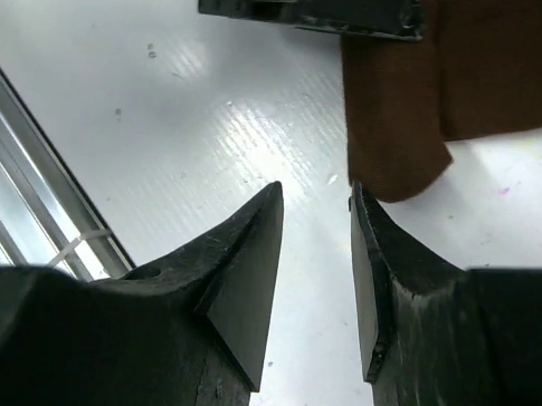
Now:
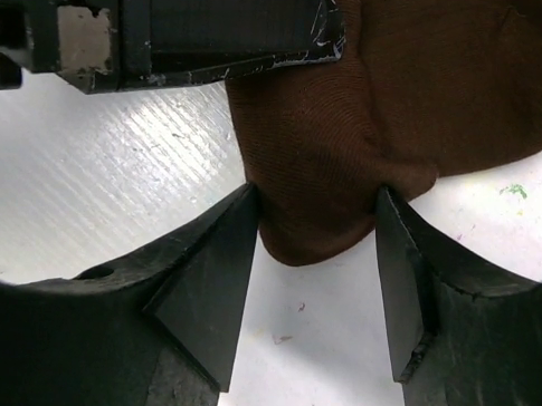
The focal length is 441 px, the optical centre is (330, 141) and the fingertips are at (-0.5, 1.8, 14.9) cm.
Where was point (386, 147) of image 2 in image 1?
[451, 109]
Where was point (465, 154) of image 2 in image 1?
[513, 118]
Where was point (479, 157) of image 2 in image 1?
[525, 121]
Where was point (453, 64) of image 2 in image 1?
[506, 52]
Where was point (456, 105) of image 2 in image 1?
[507, 83]
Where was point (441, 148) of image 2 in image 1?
[495, 113]
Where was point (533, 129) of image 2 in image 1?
out of view
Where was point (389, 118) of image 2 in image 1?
[455, 91]
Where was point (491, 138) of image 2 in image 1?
[533, 110]
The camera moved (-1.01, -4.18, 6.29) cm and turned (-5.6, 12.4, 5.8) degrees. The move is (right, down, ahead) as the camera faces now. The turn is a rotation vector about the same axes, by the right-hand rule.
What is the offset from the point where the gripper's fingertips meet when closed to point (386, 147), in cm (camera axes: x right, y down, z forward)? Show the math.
In image 1: (451, 109)
Lens distortion: small
Without the rotation = (451, 109) rotated by (5.6, -12.4, -5.8) degrees = (348, 60)
Shift in y = 60 - 147 = -87 px
Pixels from centre = 60 - 141 = -81 px
Depth = (focal length × move down - pixels from centre × move ahead) / shift = (441 × (-4.18) - (-81) × 6.29) / (-87) = (-1843.38 - (-509.49)) / (-87) = -1333.89 / (-87) = 15.3 cm
Right of the camera = (x - centre x) × depth / focal length = (386 - 330) × 15.3 / 441 = 1.9 cm
Down from the camera = (y - centre y) × depth / focal length = (147 - 141) × 15.3 / 441 = 0.2 cm
Offset = (right, down, depth) - fingertips = (1.9, 0.2, 15.3) - (-0.5, 1.8, 14.9) = (2.4, -1.6, 0.4) cm
If I closed now, would that point be between the fingertips? no
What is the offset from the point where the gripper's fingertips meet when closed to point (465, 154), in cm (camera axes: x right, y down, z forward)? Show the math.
In image 1: (513, 118)
Lens distortion: small
Without the rotation = (513, 118) rotated by (5.6, -12.4, -5.8) degrees = (405, 64)
Shift in y = 64 - 154 = -90 px
Pixels from centre = 64 - 141 = -77 px
Depth = (focal length × move down - pixels from centre × move ahead) / shift = (441 × (-4.18) - (-77) × 6.29) / (-90) = (-1843.38 - (-484.33)) / (-90) = -1359.05 / (-90) = 15.1 cm
Right of the camera = (x - centre x) × depth / focal length = (465 - 330) × 15.1 / 441 = 4.6 cm
Down from the camera = (y - centre y) × depth / focal length = (154 - 141) × 15.1 / 441 = 0.4 cm
Offset = (right, down, depth) - fingertips = (4.6, 0.4, 15.1) - (-0.5, 1.8, 14.9) = (5.1, -1.4, 0.2) cm
If I closed now, would that point be between the fingertips? no
